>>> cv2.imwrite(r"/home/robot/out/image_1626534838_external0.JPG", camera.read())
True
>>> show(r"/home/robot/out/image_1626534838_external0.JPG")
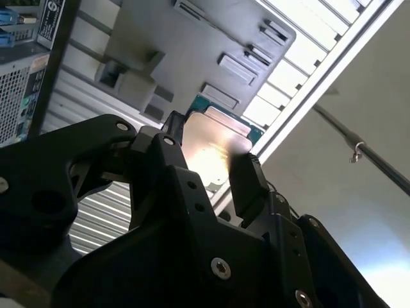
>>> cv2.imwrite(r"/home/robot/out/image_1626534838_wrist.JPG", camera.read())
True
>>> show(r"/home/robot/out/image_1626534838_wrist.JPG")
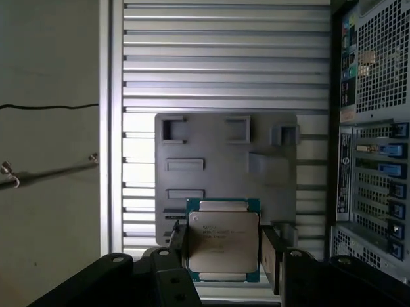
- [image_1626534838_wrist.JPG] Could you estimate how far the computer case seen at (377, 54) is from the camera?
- Approx. 300 mm.
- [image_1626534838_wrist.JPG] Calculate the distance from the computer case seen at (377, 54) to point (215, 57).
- Approx. 212 mm.
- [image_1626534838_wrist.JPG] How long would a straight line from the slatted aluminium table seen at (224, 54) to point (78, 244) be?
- Approx. 1230 mm.
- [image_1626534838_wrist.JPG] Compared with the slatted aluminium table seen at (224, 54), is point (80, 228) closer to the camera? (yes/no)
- No.
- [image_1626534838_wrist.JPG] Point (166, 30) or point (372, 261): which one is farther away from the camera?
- Point (166, 30).
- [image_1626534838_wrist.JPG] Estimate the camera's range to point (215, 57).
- Approx. 400 mm.
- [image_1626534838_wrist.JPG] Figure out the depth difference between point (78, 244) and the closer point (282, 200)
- Approx. 855 mm.
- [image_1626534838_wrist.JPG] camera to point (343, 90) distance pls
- Approx. 369 mm.
